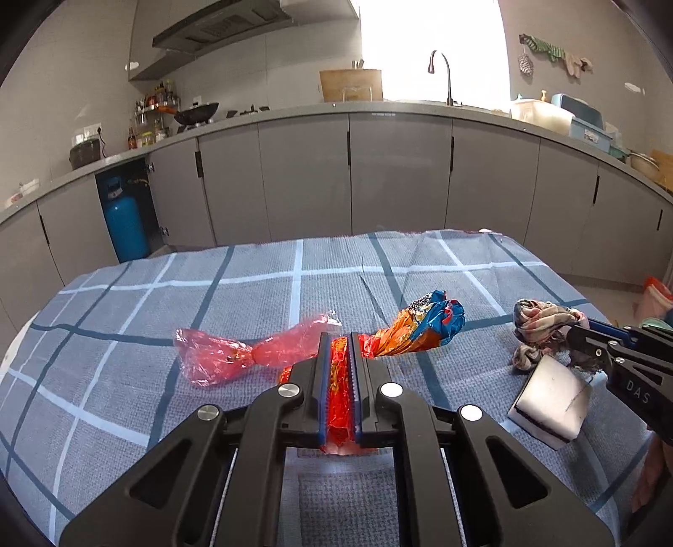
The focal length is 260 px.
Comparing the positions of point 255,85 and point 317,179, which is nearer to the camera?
point 317,179

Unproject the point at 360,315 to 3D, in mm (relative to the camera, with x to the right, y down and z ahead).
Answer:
(22, 36, 235)

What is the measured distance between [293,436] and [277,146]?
1.196m

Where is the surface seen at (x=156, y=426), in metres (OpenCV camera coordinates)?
(-0.133, 0.110, 0.133)

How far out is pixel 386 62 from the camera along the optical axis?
1138 mm

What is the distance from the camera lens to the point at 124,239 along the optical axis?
46.64 inches

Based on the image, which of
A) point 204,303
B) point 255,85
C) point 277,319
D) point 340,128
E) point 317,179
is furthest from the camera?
point 255,85

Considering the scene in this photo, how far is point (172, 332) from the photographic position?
0.220m

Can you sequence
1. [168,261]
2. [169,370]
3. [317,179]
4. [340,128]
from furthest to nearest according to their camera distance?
[317,179] > [340,128] > [168,261] > [169,370]

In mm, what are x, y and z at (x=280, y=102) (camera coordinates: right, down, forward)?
(-367, -1136, 1390)

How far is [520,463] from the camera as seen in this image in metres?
0.040

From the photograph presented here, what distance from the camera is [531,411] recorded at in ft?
0.372

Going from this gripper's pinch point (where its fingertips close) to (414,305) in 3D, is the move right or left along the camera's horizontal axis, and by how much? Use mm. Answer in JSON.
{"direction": "right", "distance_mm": 54}

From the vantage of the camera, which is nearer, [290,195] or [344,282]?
[344,282]

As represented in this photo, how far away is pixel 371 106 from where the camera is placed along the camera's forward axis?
868mm

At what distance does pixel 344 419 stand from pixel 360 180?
1071 mm

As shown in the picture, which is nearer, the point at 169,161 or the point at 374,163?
the point at 374,163

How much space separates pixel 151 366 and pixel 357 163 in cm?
103.6

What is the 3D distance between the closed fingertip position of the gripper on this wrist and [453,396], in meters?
0.101

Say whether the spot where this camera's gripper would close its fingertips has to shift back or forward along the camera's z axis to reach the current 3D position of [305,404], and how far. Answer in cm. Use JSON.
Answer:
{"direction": "back", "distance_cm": 5.7}

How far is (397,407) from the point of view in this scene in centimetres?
6.9

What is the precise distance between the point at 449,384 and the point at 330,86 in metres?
1.550

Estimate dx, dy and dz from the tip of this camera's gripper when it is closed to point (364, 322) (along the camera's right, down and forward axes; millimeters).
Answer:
(24, 6, 96)

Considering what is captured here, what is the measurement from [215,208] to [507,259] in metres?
1.376

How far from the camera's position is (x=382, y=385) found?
7.7cm

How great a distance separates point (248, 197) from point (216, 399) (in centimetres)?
120.9

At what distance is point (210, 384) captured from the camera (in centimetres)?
16.9
